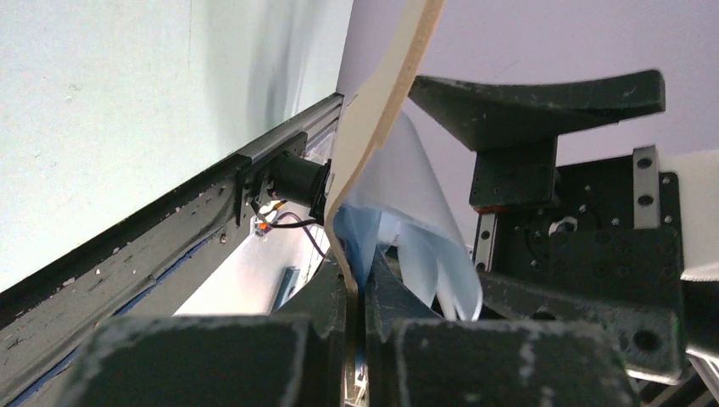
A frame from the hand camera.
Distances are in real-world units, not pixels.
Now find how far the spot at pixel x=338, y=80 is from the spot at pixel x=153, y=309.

I'd say 21.7 in.

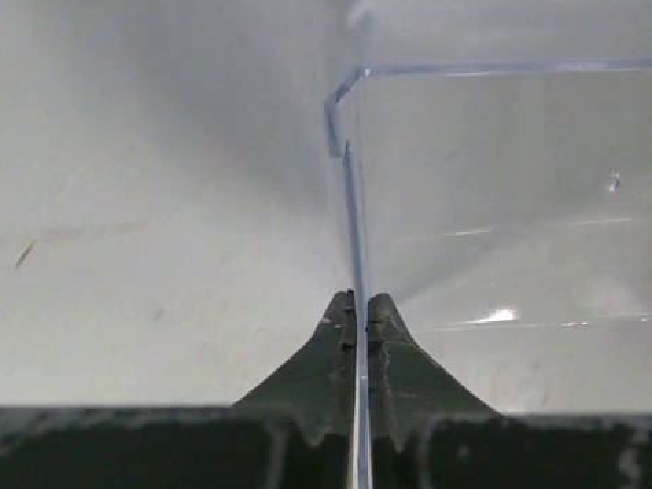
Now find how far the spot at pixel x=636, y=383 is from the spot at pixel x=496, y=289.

I'd say 3.3 in.

